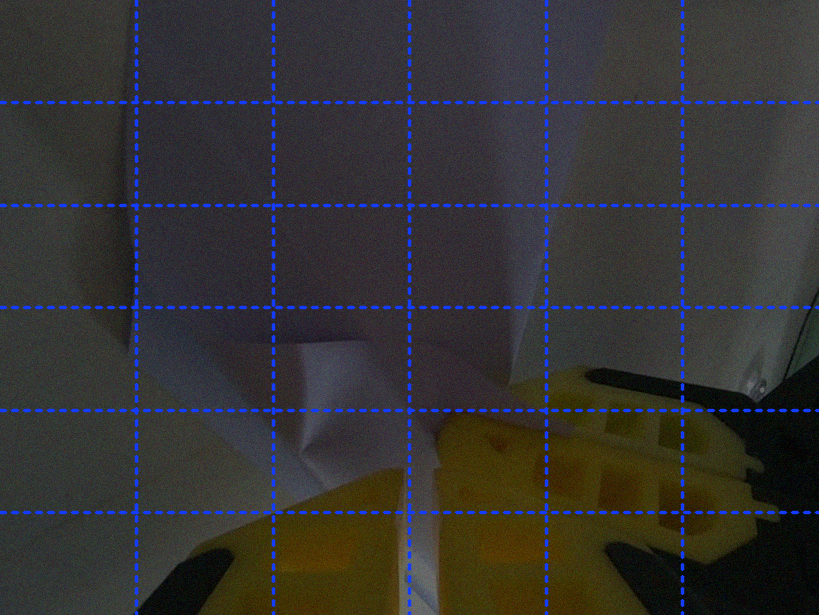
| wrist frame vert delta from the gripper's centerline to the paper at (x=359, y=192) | up by 5.0 cm |
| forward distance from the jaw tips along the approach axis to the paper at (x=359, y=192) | 2.5 cm |
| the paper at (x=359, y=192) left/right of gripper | left |
